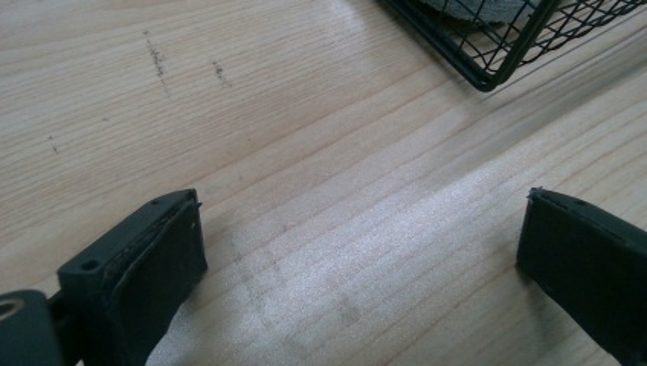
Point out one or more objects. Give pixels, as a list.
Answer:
- black wire-mesh basket (504,38)

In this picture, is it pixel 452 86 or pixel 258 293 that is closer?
pixel 258 293

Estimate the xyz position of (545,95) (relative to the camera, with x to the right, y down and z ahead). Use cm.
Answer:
(8.5, -3.4, 12.5)

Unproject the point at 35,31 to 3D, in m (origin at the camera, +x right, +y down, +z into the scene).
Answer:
(-0.127, -0.067, 0.145)

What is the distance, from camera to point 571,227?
0.237ft

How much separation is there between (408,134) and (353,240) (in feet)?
0.144

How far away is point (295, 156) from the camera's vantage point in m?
0.115

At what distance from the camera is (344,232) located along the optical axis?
102mm

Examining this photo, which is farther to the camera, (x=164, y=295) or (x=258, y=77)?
(x=258, y=77)

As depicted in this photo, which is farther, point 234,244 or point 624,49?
point 624,49

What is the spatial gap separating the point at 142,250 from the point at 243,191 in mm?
49

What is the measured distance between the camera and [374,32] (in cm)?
14.2

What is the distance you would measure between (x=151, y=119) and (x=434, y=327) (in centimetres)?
11.8

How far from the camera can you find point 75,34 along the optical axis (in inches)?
5.68

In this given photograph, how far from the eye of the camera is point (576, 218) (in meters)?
0.071

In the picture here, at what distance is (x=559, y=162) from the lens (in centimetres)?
11.2

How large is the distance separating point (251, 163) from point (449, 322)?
78 mm

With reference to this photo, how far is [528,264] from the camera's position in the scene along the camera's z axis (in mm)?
88
